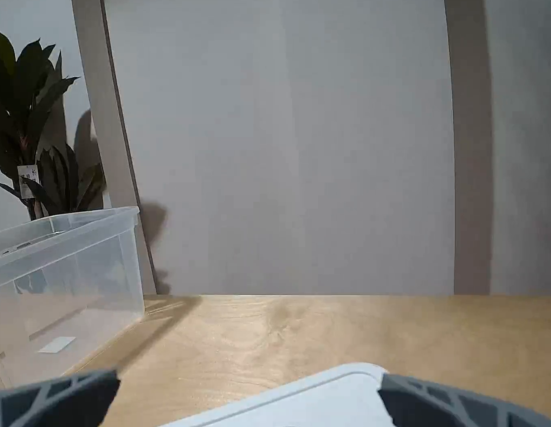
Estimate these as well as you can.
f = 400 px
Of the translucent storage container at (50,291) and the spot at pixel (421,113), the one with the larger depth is the spot at pixel (421,113).
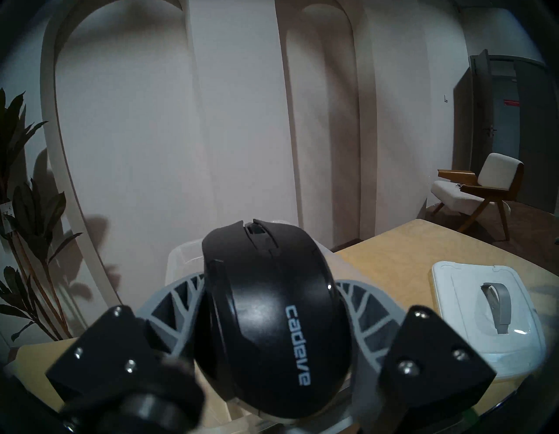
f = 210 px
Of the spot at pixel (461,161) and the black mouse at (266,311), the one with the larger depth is the spot at pixel (461,161).
